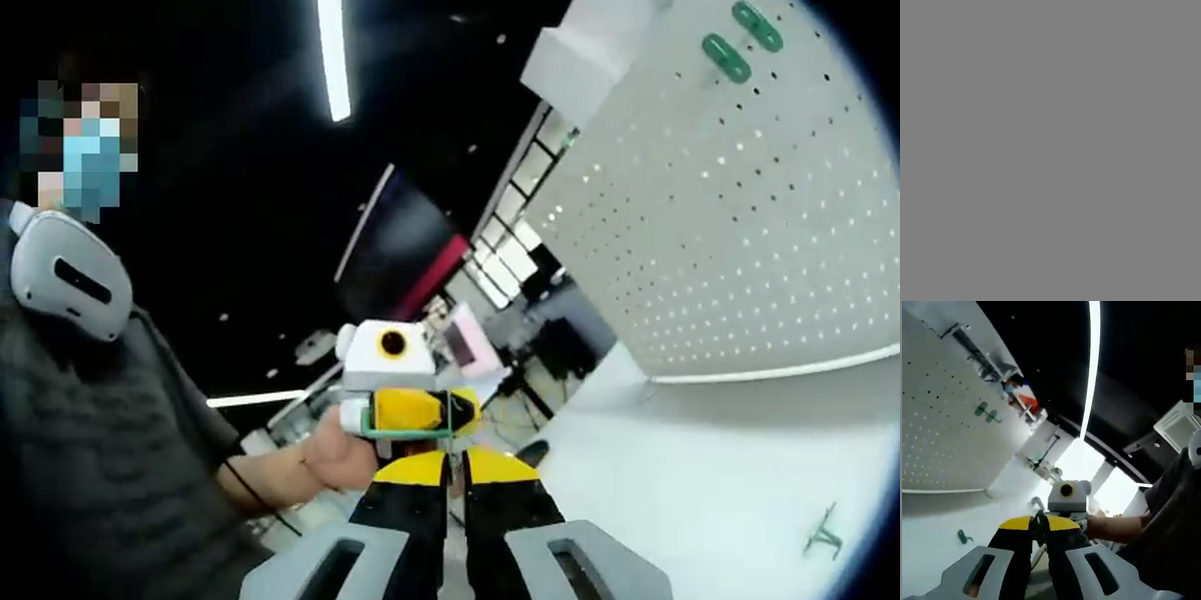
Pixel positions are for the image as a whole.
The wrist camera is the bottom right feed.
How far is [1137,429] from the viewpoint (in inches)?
111.36

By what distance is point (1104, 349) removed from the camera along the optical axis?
4.729 ft

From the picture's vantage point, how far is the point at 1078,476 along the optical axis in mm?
5383

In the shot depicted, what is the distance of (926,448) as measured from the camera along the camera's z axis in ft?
0.687

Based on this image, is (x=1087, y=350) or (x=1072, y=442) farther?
(x=1072, y=442)

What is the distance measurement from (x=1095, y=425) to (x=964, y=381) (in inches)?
170.82

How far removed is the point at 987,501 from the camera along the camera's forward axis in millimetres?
506

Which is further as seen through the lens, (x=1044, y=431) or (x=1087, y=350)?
(x=1044, y=431)

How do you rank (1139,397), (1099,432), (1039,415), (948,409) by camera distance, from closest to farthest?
(948,409), (1139,397), (1099,432), (1039,415)

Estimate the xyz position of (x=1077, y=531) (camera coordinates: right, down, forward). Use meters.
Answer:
(0.018, 0.049, 0.070)

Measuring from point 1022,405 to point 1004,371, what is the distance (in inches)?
50.41

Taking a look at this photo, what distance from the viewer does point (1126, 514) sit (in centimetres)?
490.8

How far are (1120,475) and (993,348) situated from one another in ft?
20.597

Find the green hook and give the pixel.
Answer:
(1039, 523)

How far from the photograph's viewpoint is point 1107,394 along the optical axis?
247.6 cm

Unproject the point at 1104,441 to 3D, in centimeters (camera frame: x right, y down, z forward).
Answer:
(201.5, -34.7, 478.0)

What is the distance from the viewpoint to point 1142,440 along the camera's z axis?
9.735ft

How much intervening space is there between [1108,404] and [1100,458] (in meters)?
3.195
